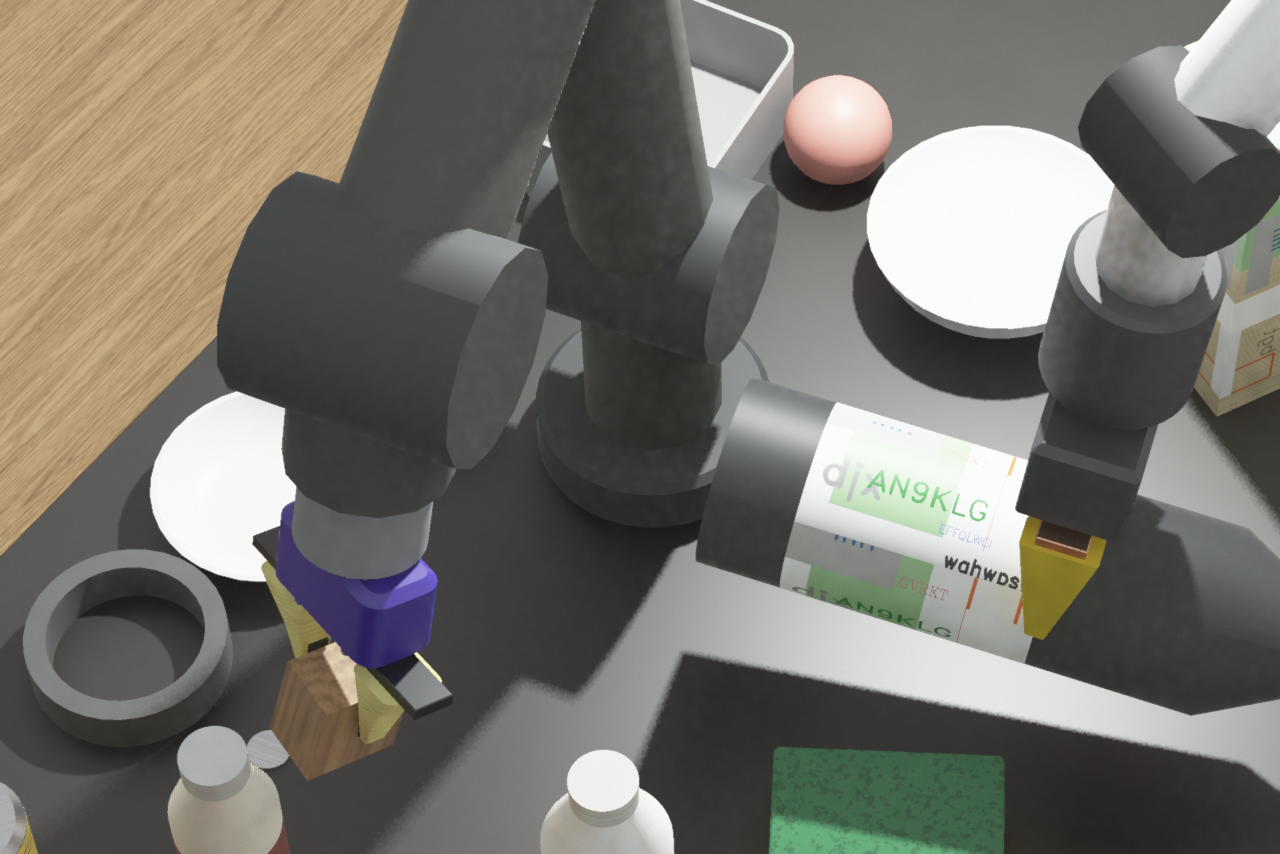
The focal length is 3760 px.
Please report the distance between the lens and the bowl at column 983, row 225. Measure in metres. Tell me briefly.
=> Close to 1.95 metres.
Can you measure the bottle at column 224, row 799 to the bowl at column 983, row 225 (metres)? Tell me briefly.
=> approx 0.56 metres
Checking: how far is the bottle at column 224, row 799 from my camera right now (metres)? Answer in a sentence.
=> I'd say 1.61 metres.
Between the surface at column 1125, row 6 and the surface at column 391, row 407, how far is it (metres)? Tell me briefly.
=> Somewhere around 0.78 metres.
how far away is the block at column 322, row 713 from the camera in this shot
Measure in metres. Tell me briefly.
=> Close to 1.52 metres.
How far is the surface at column 1125, row 6 from me, looking through this camera (metres)? Answer in a sentence.
=> I'd say 2.04 metres.
Which one is less deep in the scene, the surface at column 391, row 407 or the surface at column 726, row 408? Answer in a sentence.
=> That's the surface at column 391, row 407.
Is the surface at column 309, row 797 less than 0.89 metres from the camera? Reply YES or NO.
=> NO
